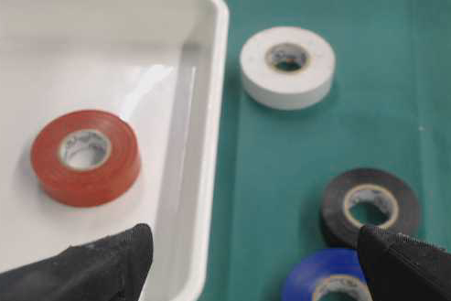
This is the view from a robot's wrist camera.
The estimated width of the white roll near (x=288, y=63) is 0.074 m.
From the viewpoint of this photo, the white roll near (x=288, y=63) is 0.490 m away.
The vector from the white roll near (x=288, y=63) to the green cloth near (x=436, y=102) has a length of 0.126 m.
